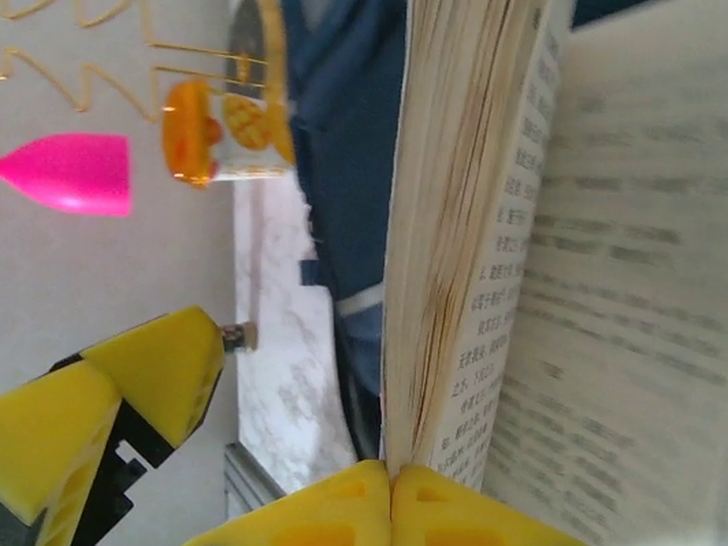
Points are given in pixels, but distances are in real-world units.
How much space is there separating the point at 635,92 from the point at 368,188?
0.546ft

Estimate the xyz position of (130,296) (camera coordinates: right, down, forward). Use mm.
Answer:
(-313, 32, 736)

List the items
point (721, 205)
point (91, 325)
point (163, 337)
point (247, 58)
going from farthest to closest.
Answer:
point (91, 325), point (247, 58), point (163, 337), point (721, 205)

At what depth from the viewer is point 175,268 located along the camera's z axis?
763mm

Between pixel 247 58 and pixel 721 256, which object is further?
pixel 247 58

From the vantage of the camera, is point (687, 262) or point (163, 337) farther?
point (163, 337)

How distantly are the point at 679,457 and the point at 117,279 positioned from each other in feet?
2.373

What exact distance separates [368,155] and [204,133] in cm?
23.6

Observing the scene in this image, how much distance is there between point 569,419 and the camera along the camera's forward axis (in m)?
0.153

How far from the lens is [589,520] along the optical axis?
0.149 metres

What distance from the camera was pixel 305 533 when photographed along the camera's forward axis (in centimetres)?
7.1

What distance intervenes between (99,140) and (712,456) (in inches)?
22.22

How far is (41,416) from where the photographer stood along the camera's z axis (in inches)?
5.73

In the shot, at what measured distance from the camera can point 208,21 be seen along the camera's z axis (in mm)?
768

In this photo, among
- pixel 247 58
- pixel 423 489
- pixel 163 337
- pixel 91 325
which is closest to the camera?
pixel 423 489

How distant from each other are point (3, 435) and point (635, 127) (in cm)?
18.0

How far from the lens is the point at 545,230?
0.157 m

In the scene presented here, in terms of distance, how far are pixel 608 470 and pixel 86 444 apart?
5.66 inches

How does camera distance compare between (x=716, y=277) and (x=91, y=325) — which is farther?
(x=91, y=325)

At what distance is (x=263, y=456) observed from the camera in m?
0.666

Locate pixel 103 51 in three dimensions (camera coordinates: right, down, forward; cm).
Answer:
(-33.3, -28.3, 70.7)

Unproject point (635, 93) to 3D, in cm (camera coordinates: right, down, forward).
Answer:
(7.0, -4.6, 13.5)

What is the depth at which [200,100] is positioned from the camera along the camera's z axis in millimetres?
465
